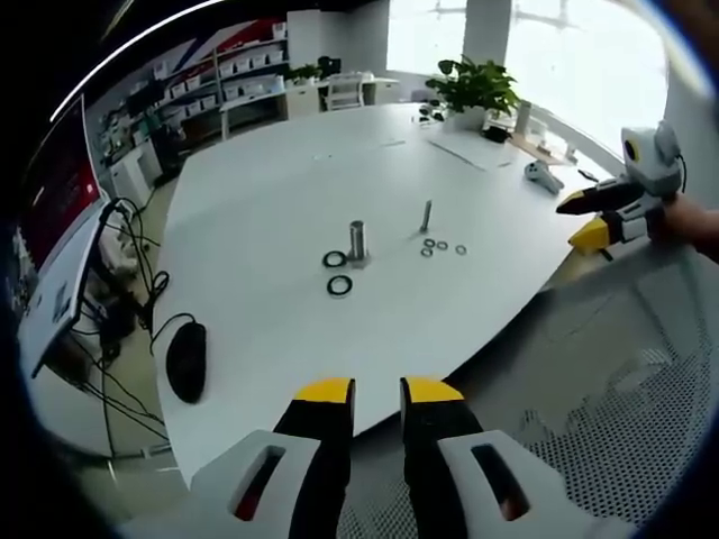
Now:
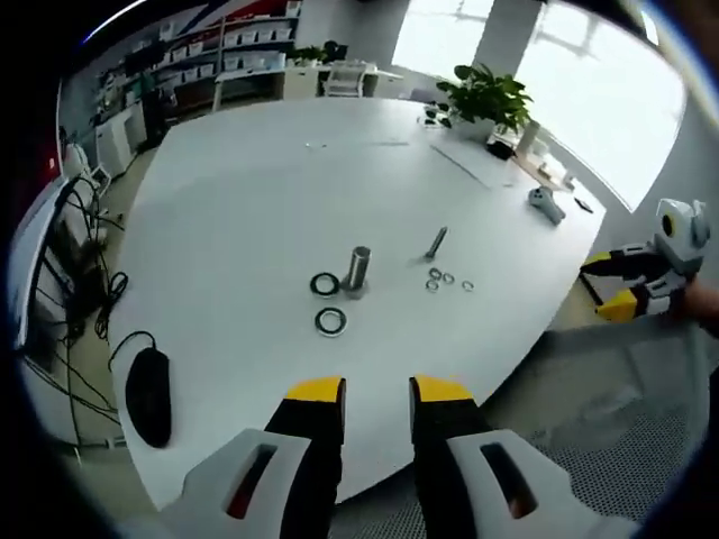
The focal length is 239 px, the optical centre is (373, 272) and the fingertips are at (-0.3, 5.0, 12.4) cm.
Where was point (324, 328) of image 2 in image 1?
[334, 291]
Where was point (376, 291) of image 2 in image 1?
[378, 260]
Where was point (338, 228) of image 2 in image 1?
[344, 217]
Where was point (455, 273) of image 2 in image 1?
[448, 240]
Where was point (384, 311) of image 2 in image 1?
[385, 275]
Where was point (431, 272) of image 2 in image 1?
[426, 241]
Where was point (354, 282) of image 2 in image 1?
[357, 253]
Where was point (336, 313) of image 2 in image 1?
[344, 279]
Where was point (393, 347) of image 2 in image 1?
[394, 303]
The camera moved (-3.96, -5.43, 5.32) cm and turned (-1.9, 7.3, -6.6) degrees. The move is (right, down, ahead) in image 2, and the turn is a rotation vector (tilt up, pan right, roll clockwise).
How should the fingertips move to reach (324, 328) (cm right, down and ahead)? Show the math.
In image 1: (334, 291)
Lens distortion: small
With the camera's turn undone = (334, 291) rotated by (1.9, -7.3, 6.6) degrees = (301, 277)
Shift in y = 277 - 328 = -51 px
Pixels from centre = 277 - 272 = 5 px
Depth = (focal length * move down - pixels from centre * move ahead) / shift = (239 * (-5.43) - 5 * 5.32) / (-51) = (-1297.77 - 26.6) / (-51) = -1324.37 / (-51) = 26.0 cm
Right of the camera ~ -5.6 cm
Down from the camera ~ 6.4 cm
Offset = (right, down, depth) - fingertips = (-5.6, 6.4, 26.0) - (-0.3, 5.0, 12.4) = (-5.3, 1.4, 13.6) cm
Between the fingers? no
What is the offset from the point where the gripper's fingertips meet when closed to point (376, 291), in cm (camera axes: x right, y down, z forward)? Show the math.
In image 1: (378, 260)
Lens distortion: small
With the camera's turn undone = (378, 260) rotated by (1.9, -7.3, 6.6) degrees = (349, 251)
Shift in y = 251 - 291 = -40 px
Pixels from centre = 251 - 272 = -21 px
Depth = (focal length * move down - pixels from centre * move ahead) / shift = (239 * (-5.43) - (-21) * 5.32) / (-40) = (-1297.77 - (-111.72)) / (-40) = -1186.05 / (-40) = 29.7 cm
Right of the camera = (x - centre x) * depth / focal length = (376 - 373) * 29.7 / 239 = 0.4 cm
Down from the camera = (y - centre y) * depth / focal length = (291 - 272) * 29.7 / 239 = 2.4 cm
Offset = (right, down, depth) - fingertips = (0.4, 2.4, 29.7) - (-0.3, 5.0, 12.4) = (0.7, -2.6, 17.3) cm
Between the fingers? no
